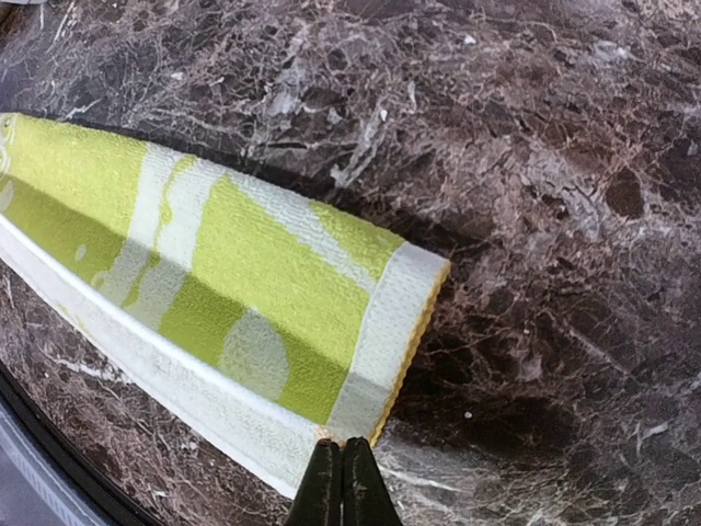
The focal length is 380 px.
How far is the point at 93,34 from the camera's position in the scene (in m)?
0.192

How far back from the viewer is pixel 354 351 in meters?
0.121

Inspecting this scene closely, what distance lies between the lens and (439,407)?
0.125 m

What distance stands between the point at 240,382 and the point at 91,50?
243mm

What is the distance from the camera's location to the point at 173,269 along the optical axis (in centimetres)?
15.3

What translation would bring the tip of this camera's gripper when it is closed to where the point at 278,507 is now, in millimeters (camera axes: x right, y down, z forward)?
(-29, 62, 55)

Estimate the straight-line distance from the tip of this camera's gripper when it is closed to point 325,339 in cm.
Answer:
4.2

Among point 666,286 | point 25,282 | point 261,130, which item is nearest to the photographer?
point 666,286

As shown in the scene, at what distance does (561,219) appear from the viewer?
0.360ft

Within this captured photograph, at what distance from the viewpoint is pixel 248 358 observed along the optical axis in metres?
0.135

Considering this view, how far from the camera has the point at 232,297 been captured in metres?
0.142

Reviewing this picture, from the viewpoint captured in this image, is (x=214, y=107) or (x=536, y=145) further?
(x=214, y=107)

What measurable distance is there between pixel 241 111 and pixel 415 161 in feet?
0.258

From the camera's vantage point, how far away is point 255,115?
14.6 cm

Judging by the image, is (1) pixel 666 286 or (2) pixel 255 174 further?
(2) pixel 255 174

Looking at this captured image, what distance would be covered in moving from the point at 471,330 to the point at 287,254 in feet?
0.223

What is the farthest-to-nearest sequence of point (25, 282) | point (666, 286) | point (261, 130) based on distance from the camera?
1. point (25, 282)
2. point (261, 130)
3. point (666, 286)

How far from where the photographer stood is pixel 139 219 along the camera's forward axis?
159 millimetres

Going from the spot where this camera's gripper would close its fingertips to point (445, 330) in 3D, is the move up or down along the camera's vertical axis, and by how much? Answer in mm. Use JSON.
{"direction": "up", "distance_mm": 29}

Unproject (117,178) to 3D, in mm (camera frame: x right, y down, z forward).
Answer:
(-110, -42, 160)

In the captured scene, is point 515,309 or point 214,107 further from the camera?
point 214,107

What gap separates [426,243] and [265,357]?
7.1cm

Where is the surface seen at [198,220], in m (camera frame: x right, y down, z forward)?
(-0.057, -0.017, 0.144)

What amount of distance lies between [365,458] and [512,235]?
83 millimetres

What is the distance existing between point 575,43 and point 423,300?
11.2 centimetres

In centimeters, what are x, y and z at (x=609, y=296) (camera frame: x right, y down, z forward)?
(9.1, 1.1, 10.4)

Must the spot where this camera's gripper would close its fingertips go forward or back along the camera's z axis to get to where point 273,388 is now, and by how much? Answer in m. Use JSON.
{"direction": "forward", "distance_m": 0.035}
